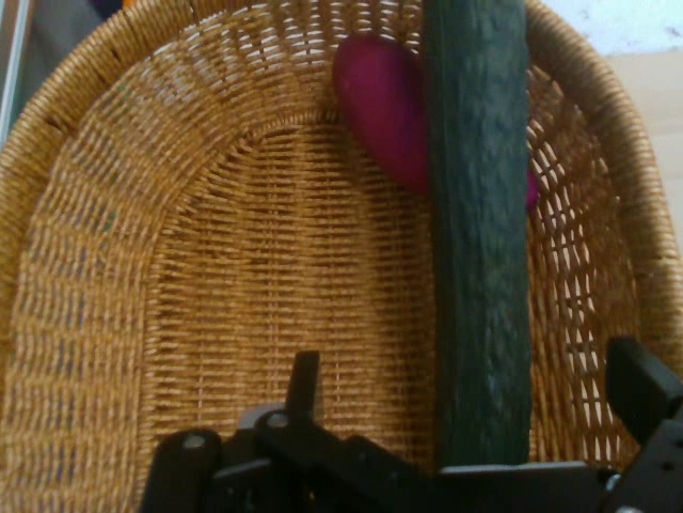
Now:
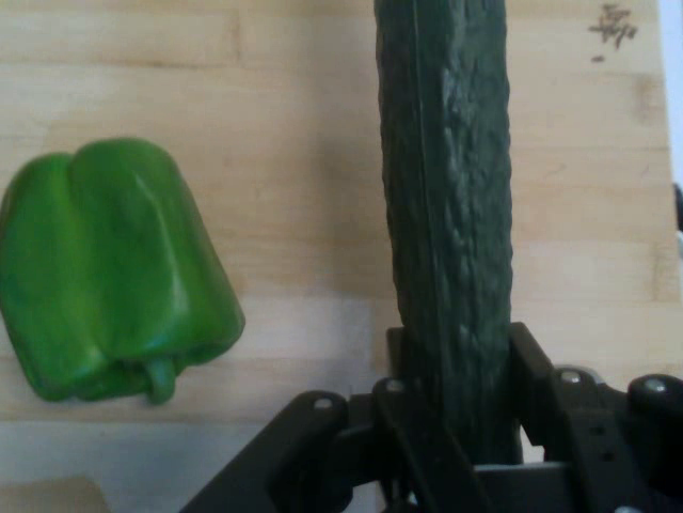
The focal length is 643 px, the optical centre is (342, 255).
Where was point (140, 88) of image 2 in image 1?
out of view
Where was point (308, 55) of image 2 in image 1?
out of view
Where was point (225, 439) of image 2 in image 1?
out of view
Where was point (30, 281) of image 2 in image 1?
out of view
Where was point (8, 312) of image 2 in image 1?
out of view
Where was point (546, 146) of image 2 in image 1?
out of view
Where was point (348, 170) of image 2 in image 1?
out of view
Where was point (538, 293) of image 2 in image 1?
out of view
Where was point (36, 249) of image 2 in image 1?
out of view
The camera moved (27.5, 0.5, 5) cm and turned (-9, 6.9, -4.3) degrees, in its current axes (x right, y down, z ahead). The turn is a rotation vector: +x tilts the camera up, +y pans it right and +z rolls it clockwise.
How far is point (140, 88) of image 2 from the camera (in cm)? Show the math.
Match in image 1: out of view, so can't triangulate
Depth by eye ≈ 26.4 cm
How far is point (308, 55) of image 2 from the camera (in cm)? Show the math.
Match in image 1: out of view, so can't triangulate
Depth by eye ≈ 27.0 cm
